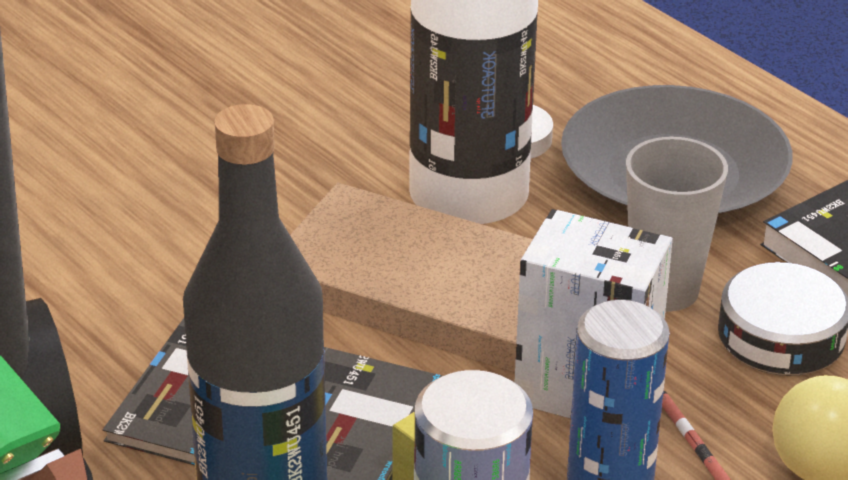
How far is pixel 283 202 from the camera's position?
5.033 ft

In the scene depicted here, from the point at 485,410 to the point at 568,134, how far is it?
44.0cm

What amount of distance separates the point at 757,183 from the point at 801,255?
9.0cm

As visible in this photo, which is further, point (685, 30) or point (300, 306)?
point (685, 30)

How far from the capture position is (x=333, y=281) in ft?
4.650

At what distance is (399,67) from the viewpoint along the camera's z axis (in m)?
1.684

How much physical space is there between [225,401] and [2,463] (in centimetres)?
32.6

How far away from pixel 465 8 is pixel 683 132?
269 mm

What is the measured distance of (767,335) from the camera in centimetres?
136.5

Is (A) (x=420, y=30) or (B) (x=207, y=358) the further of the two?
(A) (x=420, y=30)

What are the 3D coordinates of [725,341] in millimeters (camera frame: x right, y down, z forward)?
(200, 67, 1396)

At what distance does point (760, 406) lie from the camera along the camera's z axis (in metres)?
1.358

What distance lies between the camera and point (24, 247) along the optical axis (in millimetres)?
1487

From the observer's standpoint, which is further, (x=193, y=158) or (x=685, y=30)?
(x=685, y=30)

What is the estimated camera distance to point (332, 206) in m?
1.486

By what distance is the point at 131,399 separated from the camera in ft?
4.404

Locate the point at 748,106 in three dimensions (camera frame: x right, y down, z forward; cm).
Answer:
(24.6, -10.1, 159.8)

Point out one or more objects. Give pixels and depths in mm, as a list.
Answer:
- plate (684,115): 1610 mm
- cup (677,209): 1374 mm
